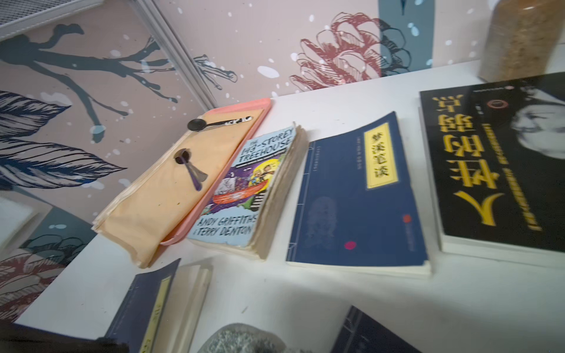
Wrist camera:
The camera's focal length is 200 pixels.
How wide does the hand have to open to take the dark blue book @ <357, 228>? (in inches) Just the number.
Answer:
4.6
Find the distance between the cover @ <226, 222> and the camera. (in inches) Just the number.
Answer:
9.5
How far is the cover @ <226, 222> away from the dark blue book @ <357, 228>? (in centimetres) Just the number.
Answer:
14.8
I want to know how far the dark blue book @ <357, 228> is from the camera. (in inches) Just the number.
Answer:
7.3
